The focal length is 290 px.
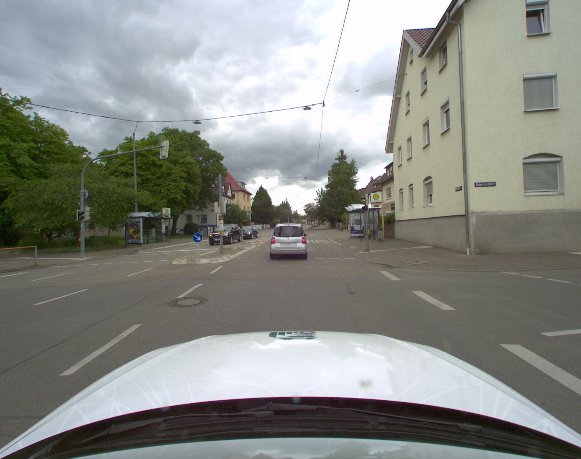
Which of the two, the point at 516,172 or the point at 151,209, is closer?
the point at 516,172

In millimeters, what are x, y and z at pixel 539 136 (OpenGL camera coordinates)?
(9489, 3486, -10989)

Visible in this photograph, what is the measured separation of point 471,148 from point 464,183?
4.35ft

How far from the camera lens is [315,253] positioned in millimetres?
14947

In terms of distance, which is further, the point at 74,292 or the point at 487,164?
the point at 487,164

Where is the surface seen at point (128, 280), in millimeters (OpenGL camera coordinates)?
(-4798, -1487, -8529)

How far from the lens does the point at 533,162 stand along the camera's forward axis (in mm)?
11152

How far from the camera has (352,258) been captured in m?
13.0

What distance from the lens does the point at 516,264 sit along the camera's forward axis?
9307 millimetres

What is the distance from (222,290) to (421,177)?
13.8 m

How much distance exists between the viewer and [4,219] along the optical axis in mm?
26113

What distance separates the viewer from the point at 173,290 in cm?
686

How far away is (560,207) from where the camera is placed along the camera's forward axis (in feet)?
35.9

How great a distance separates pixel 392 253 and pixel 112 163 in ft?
100

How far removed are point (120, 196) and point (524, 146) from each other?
78.4 feet

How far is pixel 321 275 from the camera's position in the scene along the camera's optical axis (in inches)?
345

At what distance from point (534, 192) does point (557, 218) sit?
48.5 inches

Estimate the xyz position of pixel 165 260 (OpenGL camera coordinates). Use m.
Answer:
(-5.91, -1.43, -13.63)

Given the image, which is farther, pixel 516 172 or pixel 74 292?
pixel 516 172

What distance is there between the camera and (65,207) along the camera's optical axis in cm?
1795

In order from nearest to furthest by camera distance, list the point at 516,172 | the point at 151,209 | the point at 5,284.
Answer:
the point at 5,284 → the point at 516,172 → the point at 151,209

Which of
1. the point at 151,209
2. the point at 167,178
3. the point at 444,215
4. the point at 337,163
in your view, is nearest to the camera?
the point at 444,215

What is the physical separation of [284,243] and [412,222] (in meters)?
9.99
